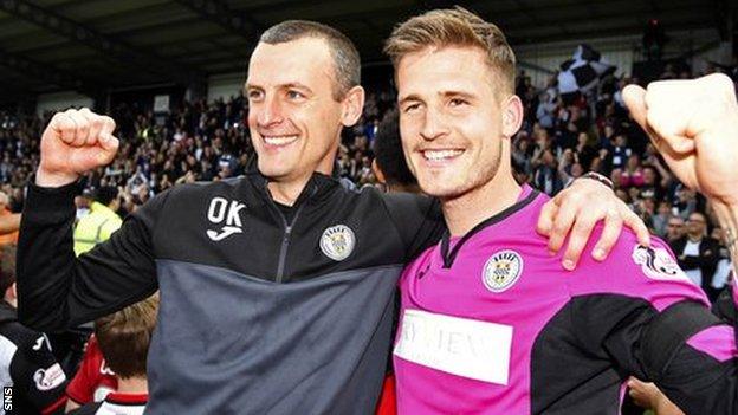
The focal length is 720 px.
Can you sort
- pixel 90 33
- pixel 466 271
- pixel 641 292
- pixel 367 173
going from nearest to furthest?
pixel 641 292, pixel 466 271, pixel 367 173, pixel 90 33

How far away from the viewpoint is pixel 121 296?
6.25 ft

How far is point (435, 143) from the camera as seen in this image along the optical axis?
1.77 meters

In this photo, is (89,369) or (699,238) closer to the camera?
(89,369)

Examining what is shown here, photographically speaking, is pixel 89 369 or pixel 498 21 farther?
pixel 498 21

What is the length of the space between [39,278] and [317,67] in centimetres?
87

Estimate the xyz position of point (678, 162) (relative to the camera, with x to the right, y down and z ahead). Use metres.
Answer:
(0.49, -0.07, 1.15)

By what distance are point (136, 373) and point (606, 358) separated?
1625 millimetres

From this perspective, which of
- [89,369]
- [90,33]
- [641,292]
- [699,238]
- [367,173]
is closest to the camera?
[641,292]

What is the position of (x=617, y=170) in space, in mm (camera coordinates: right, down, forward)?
(3246, -478, 9438)

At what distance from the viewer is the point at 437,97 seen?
1.78 m

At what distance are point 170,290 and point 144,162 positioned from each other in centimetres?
1906

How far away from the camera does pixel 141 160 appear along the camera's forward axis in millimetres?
20172

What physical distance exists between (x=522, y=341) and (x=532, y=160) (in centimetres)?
969

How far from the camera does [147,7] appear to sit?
55.9 ft

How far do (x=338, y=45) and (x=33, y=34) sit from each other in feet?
68.1

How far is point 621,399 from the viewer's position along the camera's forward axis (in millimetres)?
1570

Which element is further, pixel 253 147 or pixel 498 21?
pixel 498 21

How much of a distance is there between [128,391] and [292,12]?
14433 millimetres

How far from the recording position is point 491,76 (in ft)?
5.95

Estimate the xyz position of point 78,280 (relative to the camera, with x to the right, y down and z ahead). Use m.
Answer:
(-0.74, 0.19, 1.85)

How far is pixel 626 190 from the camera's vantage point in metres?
9.03

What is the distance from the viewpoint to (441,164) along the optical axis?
177 centimetres
